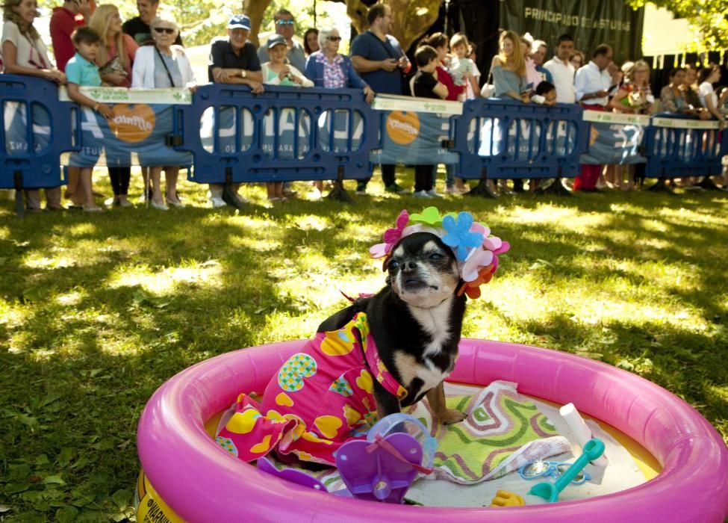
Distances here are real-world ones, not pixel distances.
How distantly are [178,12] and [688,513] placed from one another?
5137 cm

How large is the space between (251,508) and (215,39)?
7.87 meters

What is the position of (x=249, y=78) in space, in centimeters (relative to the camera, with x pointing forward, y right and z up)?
(867, -138, 219)

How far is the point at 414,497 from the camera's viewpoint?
9.09 ft

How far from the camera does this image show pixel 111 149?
26.7ft

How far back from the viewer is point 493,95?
37.4 ft

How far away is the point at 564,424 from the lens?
3.40 metres

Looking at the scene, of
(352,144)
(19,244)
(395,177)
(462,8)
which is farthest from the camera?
(462,8)

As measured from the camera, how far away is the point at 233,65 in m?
8.64

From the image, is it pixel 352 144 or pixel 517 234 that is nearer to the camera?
pixel 517 234

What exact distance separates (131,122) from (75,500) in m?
6.03

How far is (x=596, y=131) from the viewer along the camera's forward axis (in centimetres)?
1248

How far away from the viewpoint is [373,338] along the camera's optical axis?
9.41 feet

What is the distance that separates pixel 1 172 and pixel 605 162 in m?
9.70

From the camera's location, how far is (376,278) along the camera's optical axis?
19.4ft

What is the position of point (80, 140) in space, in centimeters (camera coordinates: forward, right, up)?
(788, -308, 131)

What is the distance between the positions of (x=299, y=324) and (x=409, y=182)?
7914 mm

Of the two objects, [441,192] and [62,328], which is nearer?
[62,328]

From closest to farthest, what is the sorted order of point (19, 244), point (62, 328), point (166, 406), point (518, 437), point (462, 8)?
point (166, 406), point (518, 437), point (62, 328), point (19, 244), point (462, 8)

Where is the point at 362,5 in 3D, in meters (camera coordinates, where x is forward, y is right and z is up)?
(15.97, -0.03, 5.64)

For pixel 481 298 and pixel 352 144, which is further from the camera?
pixel 352 144

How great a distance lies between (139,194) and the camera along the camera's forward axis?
32.7ft

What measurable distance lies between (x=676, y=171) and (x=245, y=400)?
12913 millimetres
